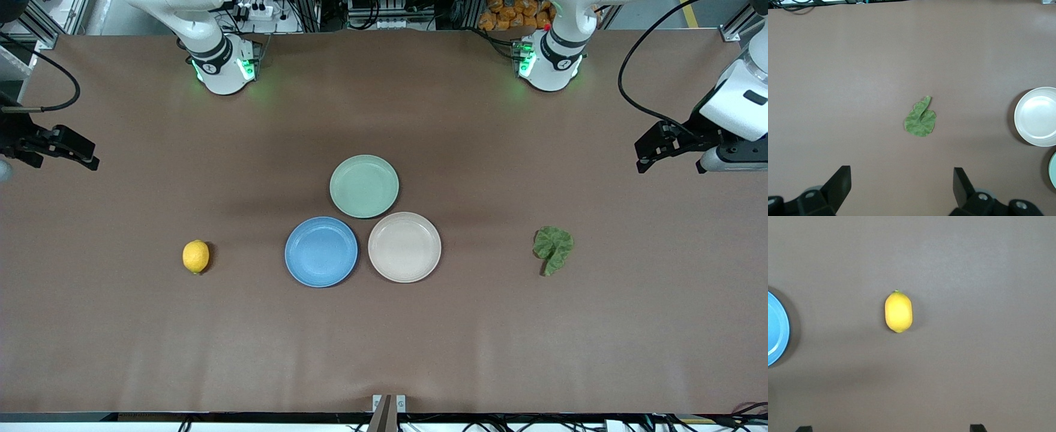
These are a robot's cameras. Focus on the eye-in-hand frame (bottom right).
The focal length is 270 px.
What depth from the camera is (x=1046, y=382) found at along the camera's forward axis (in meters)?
0.642

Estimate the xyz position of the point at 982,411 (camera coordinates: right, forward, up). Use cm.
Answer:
(17.2, 64.6, -21.6)

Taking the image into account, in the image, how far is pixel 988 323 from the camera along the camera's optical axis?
2.050 ft

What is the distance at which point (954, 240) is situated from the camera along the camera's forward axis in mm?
605

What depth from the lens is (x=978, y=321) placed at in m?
0.624

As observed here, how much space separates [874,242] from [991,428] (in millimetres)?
527

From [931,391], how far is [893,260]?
0.323 meters

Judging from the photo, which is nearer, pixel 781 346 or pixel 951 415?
pixel 781 346

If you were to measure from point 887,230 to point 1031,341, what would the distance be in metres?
0.424

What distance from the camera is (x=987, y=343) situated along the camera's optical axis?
2.065 feet

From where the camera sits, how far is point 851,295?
61.2cm

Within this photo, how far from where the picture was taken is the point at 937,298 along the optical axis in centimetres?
61.6

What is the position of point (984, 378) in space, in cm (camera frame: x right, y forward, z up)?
(17.5, 63.7, -13.1)

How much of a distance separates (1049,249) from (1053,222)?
0.061 metres

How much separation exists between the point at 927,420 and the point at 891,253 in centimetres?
40.8

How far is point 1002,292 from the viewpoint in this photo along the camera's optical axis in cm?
61.8

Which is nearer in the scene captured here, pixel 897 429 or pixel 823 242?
pixel 823 242

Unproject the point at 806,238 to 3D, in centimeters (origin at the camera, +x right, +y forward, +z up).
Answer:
(-23.7, 59.7, 19.3)

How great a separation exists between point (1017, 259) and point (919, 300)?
244 mm

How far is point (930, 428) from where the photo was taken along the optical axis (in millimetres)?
647
